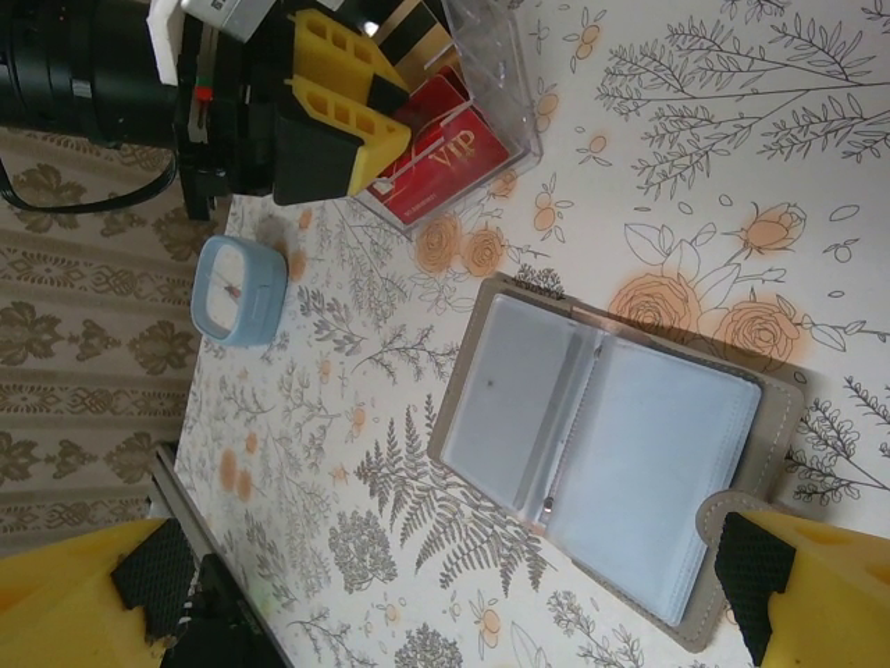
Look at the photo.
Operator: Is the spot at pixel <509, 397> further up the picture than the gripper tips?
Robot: Yes.
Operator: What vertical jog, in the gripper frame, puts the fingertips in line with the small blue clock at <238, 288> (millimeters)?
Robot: 86 millimeters down.
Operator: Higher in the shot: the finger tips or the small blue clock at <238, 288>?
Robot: The small blue clock at <238, 288>.
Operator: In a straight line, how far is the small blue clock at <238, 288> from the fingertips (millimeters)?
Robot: 409 millimeters.
